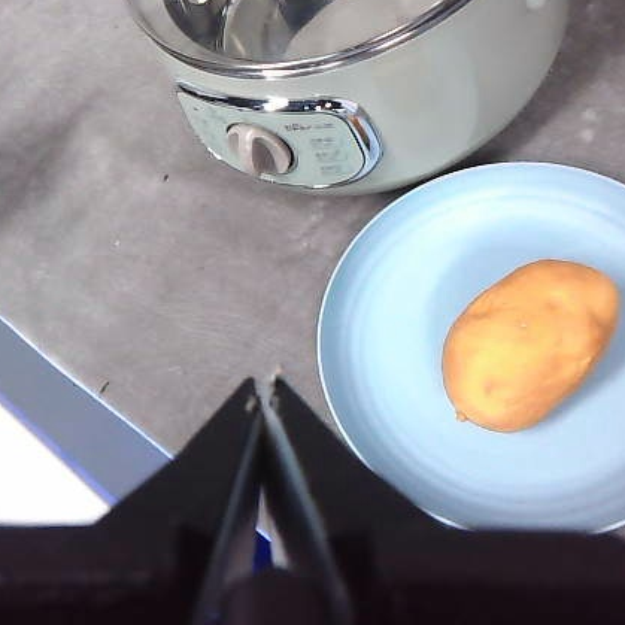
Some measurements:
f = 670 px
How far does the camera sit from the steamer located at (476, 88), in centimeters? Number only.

35

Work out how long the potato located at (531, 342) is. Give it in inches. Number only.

4

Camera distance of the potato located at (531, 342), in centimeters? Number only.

30

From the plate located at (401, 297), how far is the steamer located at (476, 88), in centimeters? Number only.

12

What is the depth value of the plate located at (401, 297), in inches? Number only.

15

